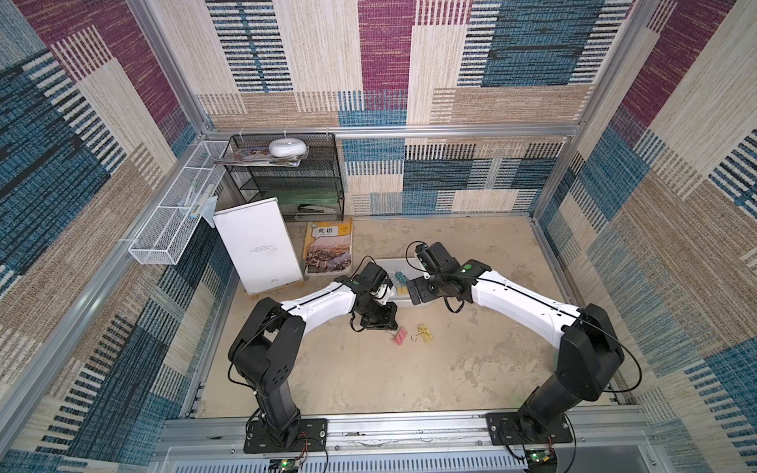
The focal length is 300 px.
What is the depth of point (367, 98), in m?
0.89
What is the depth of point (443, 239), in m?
1.15
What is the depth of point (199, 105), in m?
0.89
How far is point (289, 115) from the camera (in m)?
0.92
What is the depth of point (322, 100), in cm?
89.0
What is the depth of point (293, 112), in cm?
91.9
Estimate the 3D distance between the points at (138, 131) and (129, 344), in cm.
49.4
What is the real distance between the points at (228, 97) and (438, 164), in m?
0.70
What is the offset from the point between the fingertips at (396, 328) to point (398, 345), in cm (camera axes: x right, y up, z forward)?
0.7, -4.9, 0.5
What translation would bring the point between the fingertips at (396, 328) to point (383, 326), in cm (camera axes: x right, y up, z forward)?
-3.6, 2.6, -7.3
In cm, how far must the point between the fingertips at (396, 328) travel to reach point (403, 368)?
11.4
